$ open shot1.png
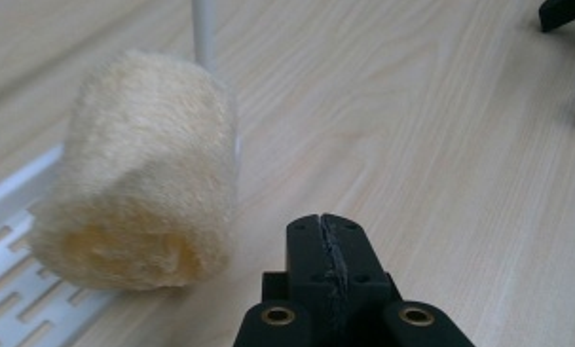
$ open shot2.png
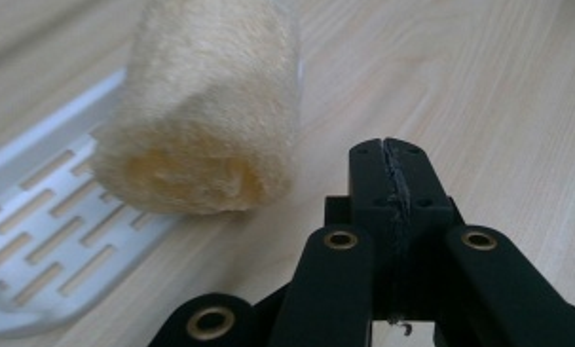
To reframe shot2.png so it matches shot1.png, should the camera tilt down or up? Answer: up
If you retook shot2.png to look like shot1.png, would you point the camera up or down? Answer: up
